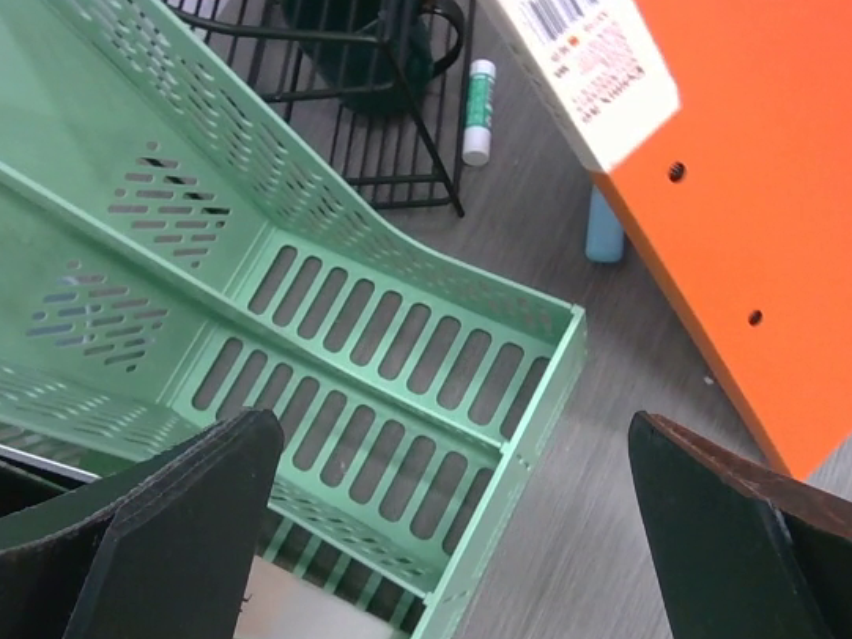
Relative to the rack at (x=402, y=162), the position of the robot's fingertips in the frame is lower.
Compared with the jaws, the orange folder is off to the right.
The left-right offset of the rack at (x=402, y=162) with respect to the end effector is 4.1 centimetres to the left.
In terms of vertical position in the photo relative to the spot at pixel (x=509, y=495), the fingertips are further up.
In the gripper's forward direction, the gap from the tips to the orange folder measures 13.9 centimetres.
